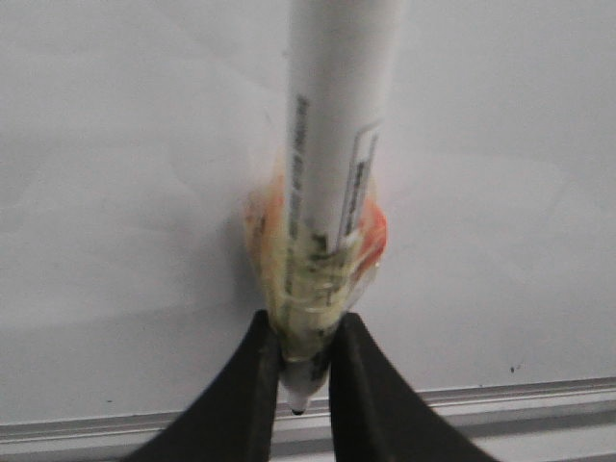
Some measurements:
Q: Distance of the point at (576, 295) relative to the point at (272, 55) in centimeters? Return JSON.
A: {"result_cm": 13.3}
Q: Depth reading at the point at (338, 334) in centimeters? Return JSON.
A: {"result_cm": 10.2}
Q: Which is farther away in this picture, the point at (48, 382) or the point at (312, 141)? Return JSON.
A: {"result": "point at (48, 382)"}
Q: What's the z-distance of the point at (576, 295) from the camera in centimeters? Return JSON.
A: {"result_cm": 16.9}
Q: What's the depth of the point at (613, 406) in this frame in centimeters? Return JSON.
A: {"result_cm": 20.7}
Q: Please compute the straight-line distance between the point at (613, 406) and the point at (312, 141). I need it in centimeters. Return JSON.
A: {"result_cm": 20.0}
